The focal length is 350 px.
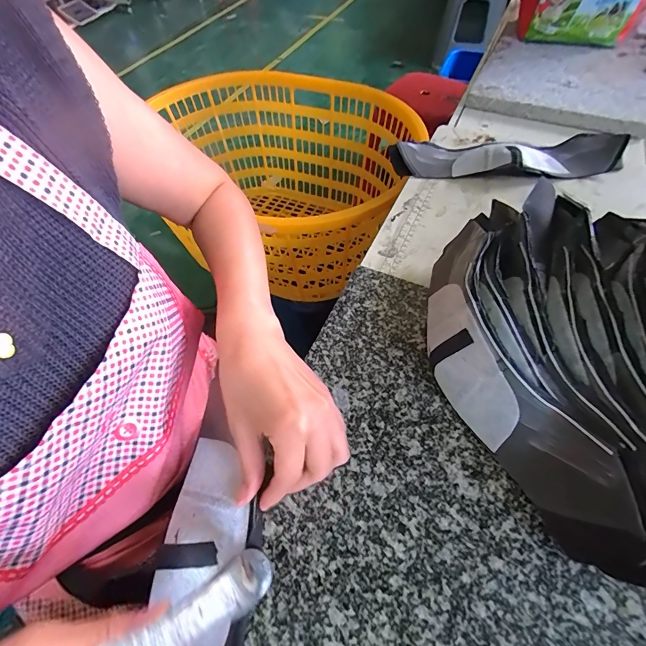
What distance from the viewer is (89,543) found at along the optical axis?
26.3cm

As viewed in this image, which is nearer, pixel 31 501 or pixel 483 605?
pixel 31 501

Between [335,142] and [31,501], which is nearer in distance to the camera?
[31,501]

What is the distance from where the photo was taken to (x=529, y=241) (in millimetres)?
318

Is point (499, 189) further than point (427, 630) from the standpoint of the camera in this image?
Yes

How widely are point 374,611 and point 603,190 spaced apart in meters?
0.549

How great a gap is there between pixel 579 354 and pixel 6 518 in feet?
1.206

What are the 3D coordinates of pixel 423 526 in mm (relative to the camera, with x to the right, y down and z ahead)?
(74, 150, 266)

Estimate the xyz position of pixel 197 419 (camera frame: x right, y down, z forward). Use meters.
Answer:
(-0.123, 0.094, 0.348)

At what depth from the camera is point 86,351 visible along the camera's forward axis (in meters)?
0.209

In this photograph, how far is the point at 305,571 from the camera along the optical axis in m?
0.256

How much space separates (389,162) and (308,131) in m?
0.243

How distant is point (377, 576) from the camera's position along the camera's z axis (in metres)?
0.253

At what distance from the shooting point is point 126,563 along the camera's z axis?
35.2 centimetres

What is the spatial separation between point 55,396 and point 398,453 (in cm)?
24.2

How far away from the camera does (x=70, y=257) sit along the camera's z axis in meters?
0.204

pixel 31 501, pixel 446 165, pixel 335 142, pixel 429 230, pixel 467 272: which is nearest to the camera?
pixel 31 501

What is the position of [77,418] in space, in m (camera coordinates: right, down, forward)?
(-0.137, 0.053, 0.198)

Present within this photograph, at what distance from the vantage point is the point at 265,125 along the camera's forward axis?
90.1cm

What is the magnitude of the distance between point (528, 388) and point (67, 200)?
327mm

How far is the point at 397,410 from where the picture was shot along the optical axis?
312 millimetres

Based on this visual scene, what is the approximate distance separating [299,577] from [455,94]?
54.84 inches

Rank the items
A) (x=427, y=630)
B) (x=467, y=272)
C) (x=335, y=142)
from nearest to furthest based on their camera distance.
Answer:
(x=427, y=630) → (x=467, y=272) → (x=335, y=142)
